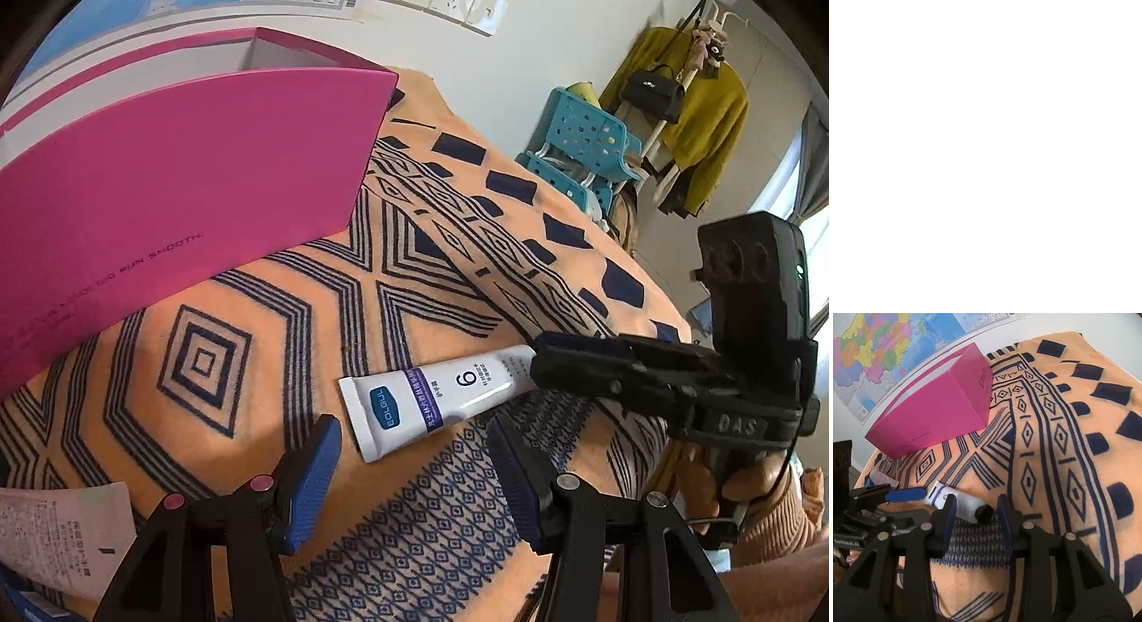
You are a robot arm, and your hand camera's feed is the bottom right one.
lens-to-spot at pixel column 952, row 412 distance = 200 millimeters
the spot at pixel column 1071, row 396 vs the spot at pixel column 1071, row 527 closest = the spot at pixel column 1071, row 527
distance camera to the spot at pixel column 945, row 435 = 241 millimeters
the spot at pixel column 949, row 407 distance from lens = 192 millimeters
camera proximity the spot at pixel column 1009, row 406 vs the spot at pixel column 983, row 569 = the spot at pixel column 983, row 569
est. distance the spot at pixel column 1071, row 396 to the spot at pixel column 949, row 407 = 182 millimeters
